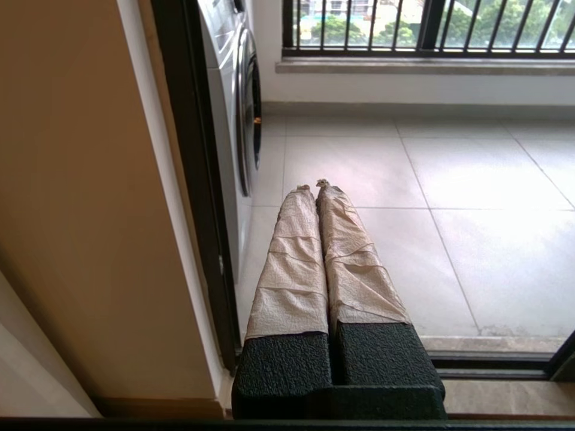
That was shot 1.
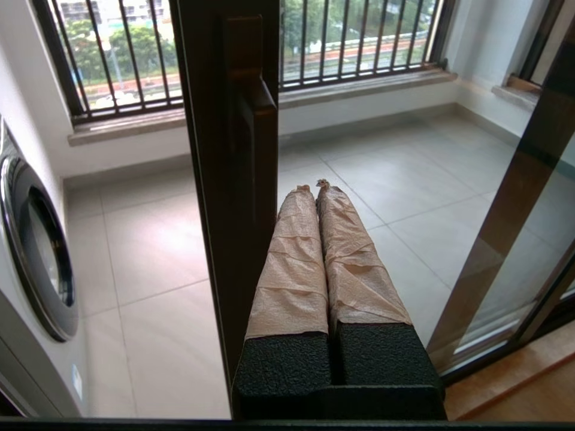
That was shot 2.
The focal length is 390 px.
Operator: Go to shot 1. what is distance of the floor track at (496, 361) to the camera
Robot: around 1.062 meters
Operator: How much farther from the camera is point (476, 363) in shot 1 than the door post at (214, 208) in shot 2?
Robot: 0.652 meters
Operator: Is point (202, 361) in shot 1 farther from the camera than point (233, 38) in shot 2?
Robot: yes
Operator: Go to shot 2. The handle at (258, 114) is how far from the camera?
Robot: around 0.321 meters
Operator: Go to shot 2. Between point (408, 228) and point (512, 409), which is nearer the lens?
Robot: point (512, 409)
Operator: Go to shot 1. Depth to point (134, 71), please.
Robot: around 0.449 meters
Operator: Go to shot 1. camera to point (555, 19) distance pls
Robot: around 2.225 meters
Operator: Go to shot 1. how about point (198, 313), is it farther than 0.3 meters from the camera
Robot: yes
